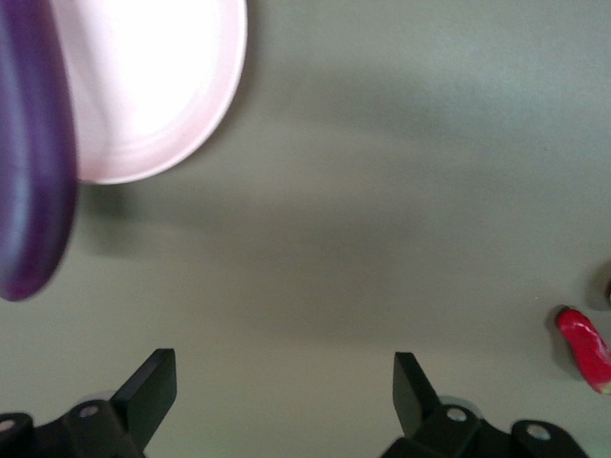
Listing them right to left as the camera sees them, which should I name first, the red chili pepper at <590, 350> or the eggplant at <39, 181>?
A) the red chili pepper
B) the eggplant
A) the red chili pepper
If the gripper were directly over the eggplant at <39, 181> but should be over the red chili pepper at <590, 350>, which way should it shift to correct the error, right or left?
A) right
B) left
A) right
